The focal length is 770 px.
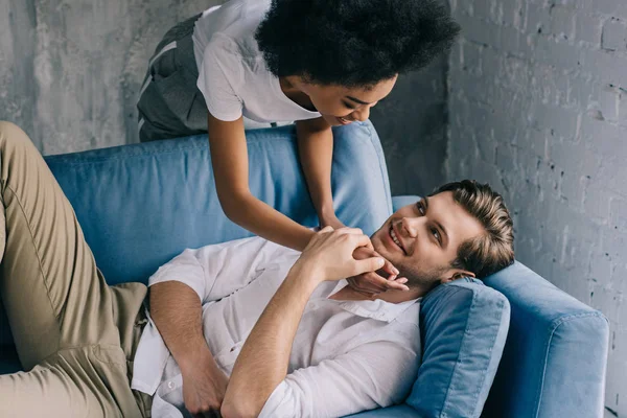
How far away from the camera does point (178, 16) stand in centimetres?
315

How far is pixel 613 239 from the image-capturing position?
2.33 m

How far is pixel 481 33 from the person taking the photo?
3070 millimetres

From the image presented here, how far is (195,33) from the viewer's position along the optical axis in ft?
6.63

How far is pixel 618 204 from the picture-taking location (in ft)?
7.54

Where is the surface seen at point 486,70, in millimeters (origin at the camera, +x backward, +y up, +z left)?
(-3068, 554, -692)

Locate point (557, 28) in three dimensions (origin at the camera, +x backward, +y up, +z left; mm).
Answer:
(-2531, 595, -805)

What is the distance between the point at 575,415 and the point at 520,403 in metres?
0.11

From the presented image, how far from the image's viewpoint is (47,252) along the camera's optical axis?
6.09ft

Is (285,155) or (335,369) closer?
(335,369)

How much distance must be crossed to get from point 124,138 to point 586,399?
226cm

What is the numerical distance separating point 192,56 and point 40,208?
0.57 m

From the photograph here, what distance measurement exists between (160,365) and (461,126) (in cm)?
197

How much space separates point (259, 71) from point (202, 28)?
276mm

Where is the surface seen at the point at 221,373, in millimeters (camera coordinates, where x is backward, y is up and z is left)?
(-1777, -381, 214)

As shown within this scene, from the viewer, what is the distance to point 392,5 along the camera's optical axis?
5.09ft

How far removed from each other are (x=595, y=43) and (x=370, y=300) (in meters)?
1.13

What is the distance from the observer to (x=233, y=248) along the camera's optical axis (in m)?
2.12

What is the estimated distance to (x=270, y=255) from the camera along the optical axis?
212 centimetres

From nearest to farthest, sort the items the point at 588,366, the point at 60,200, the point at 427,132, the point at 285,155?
the point at 588,366 → the point at 60,200 → the point at 285,155 → the point at 427,132

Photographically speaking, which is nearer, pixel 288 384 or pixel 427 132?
pixel 288 384

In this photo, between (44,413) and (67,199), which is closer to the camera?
(44,413)

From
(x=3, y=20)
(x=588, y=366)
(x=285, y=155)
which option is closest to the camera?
(x=588, y=366)
